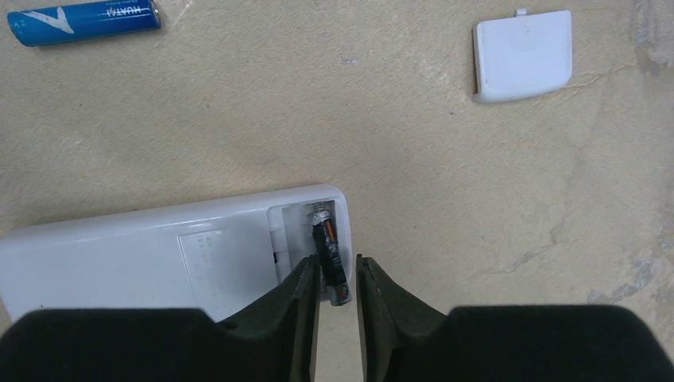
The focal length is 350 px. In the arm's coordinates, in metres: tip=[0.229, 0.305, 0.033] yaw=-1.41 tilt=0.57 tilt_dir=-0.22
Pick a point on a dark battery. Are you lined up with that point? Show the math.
Dark battery: pixel (323, 235)
Where the gripper would land: (339, 256)
Error right in the picture ≈ -0.007 m
Error up in the picture ≈ 0.012 m
Picture right, in the arm's axes = (cos(yaw), sin(yaw)) = (cos(-1.41), sin(-1.41)) = (0.160, -0.987)
Picture up, in the arm's axes = (-sin(yaw), cos(yaw)) = (0.987, 0.160)
Move = error right × picture right + error up × picture up = -0.007 × (0.160, -0.987) + 0.012 × (0.987, 0.160) = (0.011, 0.009) m
Target = tip + move = (0.229, 0.305) + (0.011, 0.009) = (0.240, 0.314) m
Distance to move = √(0.011² + 0.009²) = 0.014 m
Lined up (within 0.02 m)? 0.014 < 0.02, so yes
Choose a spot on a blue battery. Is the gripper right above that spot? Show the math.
Blue battery: pixel (78, 21)
Where the gripper would land: (339, 256)
Error right in the picture ≈ -0.085 m
Error up in the picture ≈ 0.090 m
Picture right, in the arm's axes = (cos(yaw), sin(yaw)) = (cos(-1.41), sin(-1.41)) = (0.160, -0.987)
Picture up, in the arm's axes = (-sin(yaw), cos(yaw)) = (0.987, 0.160)
Move = error right × picture right + error up × picture up = -0.085 × (0.160, -0.987) + 0.090 × (0.987, 0.160) = (0.075, 0.098) m
Target = tip + move = (0.229, 0.305) + (0.075, 0.098) = (0.304, 0.403) m
Distance to move = √(0.075² + 0.098²) = 0.123 m
Lined up (within 0.02 m)? 0.123 ≥ 0.02, so no
